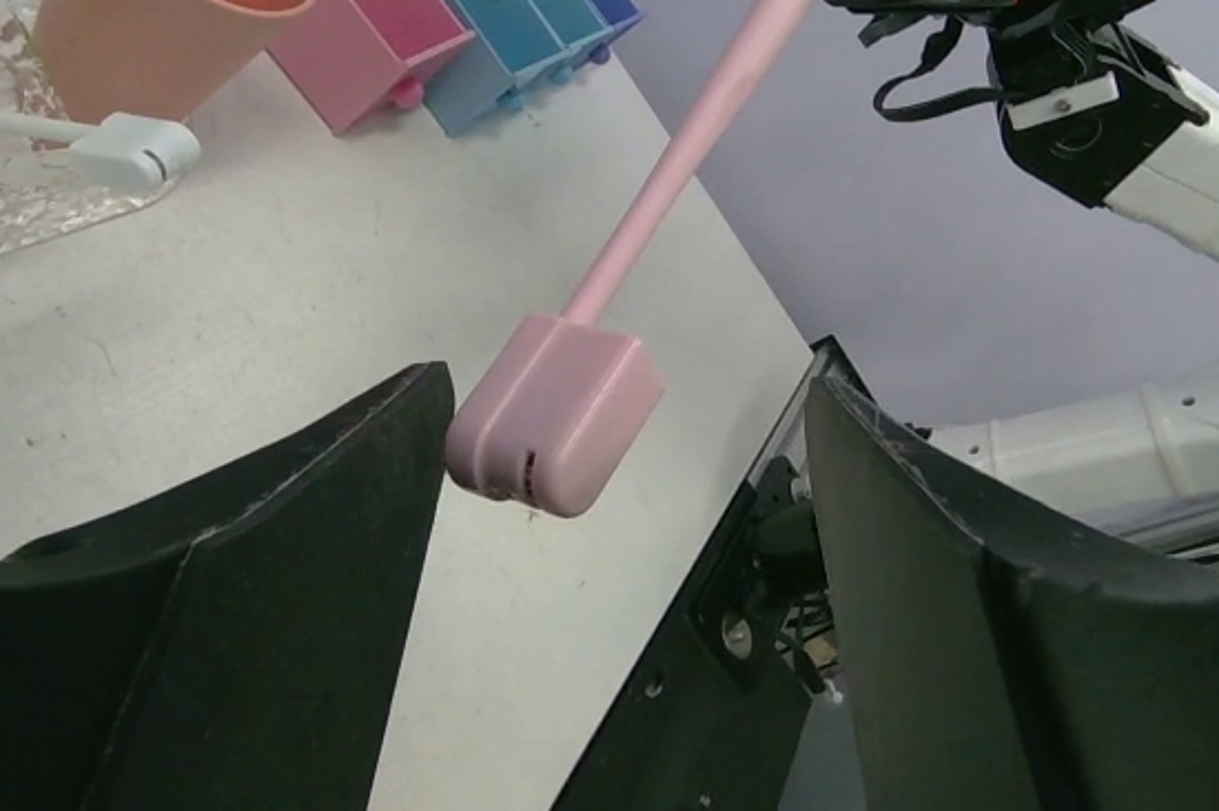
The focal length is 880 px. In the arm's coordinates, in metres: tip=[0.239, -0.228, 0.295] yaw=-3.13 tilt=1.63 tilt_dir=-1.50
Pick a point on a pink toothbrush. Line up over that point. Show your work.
Pink toothbrush: at (552, 417)
Going straight down, the gripper lands at: (33, 731)
Offset right in the image ≈ -0.017 m, after correcting for the viewing angle (in raw pixels, the point is right of the landing spot)
Offset up in the image ≈ -0.017 m, after correcting for the viewing angle (in raw pixels, the point is above the landing spot)
Image right, in the arm's axes = (cos(yaw), sin(yaw)) = (cos(-3.13), sin(-3.13)) = (-1.000, -0.012)
Image up, in the arm's axes = (-sin(yaw), cos(yaw)) = (0.012, -1.000)
Move = offset right * image right + offset up * image up = -0.017 * (-1.000, -0.012) + (-0.017) * (0.012, -1.000) = (0.017, 0.017) m
Goal = tip + move = (0.239, -0.228) + (0.017, 0.017) = (0.256, -0.211) m
Length of the move = sqrt(0.017^2 + 0.017^2) = 0.024 m
Already lined up (within 0.02 m)? 0.024 >= 0.02, so no
